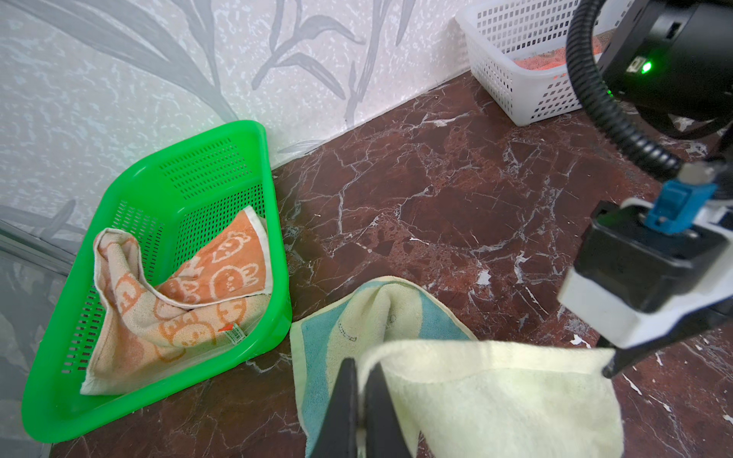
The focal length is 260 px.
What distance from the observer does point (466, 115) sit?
0.477m

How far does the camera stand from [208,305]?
1.068ft

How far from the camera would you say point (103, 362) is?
0.928 feet

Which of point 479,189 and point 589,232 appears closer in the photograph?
point 589,232

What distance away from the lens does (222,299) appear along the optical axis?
0.334 meters

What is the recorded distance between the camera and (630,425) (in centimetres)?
21.9

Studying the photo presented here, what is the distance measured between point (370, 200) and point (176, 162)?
0.339 m

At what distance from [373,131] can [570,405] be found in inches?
18.05

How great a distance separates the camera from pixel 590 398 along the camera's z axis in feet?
0.581

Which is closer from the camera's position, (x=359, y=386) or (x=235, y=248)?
(x=359, y=386)

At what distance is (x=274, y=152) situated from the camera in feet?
1.735

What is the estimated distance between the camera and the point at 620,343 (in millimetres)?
105

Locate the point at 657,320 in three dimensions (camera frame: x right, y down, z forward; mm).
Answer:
(109, 32, 96)

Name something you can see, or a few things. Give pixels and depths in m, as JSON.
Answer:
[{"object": "towel tag", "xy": [234, 332], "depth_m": 0.306}]

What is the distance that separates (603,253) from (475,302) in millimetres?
206

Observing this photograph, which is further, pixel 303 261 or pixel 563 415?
pixel 303 261

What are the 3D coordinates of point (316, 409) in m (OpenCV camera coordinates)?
(-0.051, 0.178, 0.270)

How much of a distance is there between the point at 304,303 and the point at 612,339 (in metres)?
0.301
